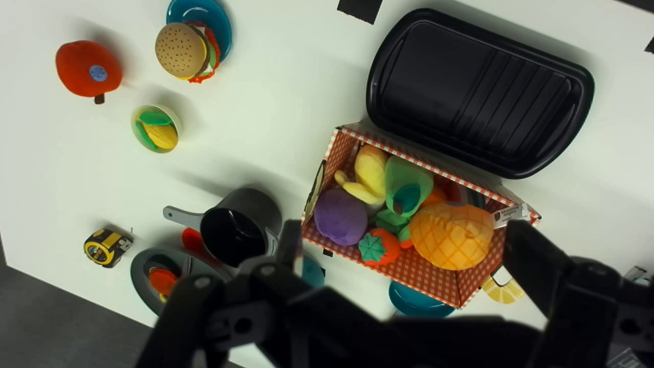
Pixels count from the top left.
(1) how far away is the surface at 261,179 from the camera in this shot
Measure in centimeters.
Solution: Depth: 62.0 centimeters.
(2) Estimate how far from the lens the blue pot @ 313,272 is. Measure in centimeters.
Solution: I'd say 65.0 centimeters.
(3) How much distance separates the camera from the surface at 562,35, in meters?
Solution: 0.421 meters.
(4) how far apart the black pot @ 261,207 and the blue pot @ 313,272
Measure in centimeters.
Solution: Around 15.2 centimeters, point to point.
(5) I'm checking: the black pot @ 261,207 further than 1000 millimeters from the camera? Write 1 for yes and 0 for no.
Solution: 0
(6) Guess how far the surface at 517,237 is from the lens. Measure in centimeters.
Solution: The surface at 517,237 sits about 14.6 centimeters away.
